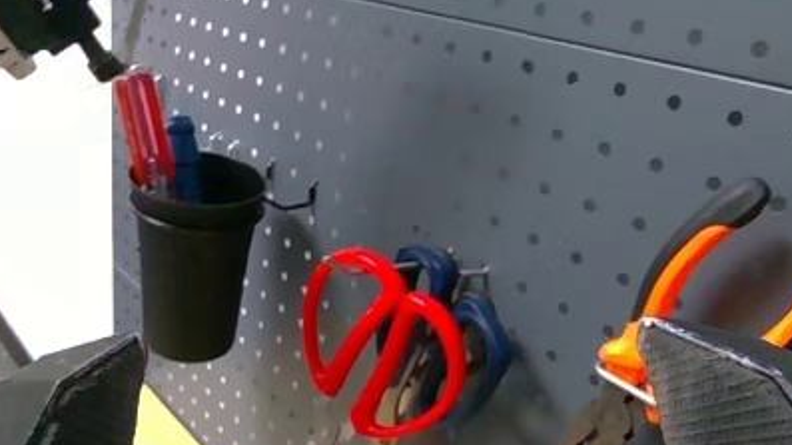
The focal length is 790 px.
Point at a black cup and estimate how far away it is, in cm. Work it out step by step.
Position in the image: (196, 244)
Edges: (140, 258), (248, 258)
Span in pixels = 248 − 140 = 108 px
Physical span ≈ 6.7 cm
Depth = focal length × physical span / span in pixels = 790 × 6.7 / 108 = 49.0 cm
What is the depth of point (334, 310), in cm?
51.9
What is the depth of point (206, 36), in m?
0.577
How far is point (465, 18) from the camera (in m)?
0.381
